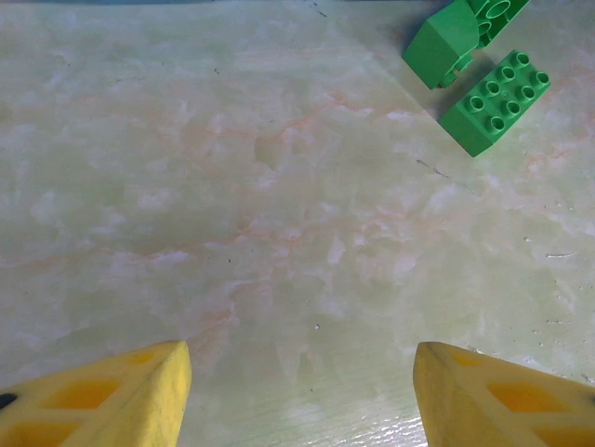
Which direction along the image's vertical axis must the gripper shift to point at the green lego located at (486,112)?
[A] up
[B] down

A

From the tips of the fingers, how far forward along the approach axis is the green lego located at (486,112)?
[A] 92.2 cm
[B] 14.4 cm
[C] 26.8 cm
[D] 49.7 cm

B

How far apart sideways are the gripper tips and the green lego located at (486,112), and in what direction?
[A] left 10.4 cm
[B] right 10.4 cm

B

